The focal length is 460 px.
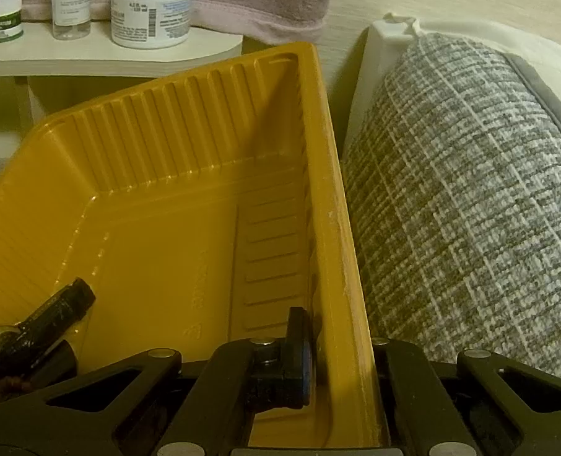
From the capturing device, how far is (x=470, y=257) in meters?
0.194

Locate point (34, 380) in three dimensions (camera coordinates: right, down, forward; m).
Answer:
(-0.111, 0.069, 0.178)

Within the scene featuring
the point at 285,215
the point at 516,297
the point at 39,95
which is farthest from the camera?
the point at 39,95

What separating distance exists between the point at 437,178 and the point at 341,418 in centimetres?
16.4

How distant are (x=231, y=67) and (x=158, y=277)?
0.438 ft

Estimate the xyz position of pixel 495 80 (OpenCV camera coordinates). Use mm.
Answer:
(117, -80, 225)

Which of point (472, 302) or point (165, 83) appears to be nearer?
point (472, 302)

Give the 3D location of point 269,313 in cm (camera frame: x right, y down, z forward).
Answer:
(-0.5, 3.6, 19.4)

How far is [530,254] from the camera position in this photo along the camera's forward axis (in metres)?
0.176

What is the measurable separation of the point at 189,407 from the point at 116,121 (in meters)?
0.262

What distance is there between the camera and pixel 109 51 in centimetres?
29.5

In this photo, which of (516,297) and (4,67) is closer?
(516,297)

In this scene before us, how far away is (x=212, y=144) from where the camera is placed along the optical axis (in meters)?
0.298

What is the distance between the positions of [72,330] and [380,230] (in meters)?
0.175

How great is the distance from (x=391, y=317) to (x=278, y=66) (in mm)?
162

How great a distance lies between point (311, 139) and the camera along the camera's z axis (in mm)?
166

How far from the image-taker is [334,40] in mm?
408

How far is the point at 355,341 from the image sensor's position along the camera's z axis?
98mm

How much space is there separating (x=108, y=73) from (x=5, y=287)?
0.158m

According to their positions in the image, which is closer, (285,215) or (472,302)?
(472,302)

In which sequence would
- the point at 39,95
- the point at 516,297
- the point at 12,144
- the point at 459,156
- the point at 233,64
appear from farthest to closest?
the point at 12,144 > the point at 39,95 > the point at 233,64 > the point at 459,156 > the point at 516,297

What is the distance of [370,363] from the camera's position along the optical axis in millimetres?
92

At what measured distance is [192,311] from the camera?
0.218m
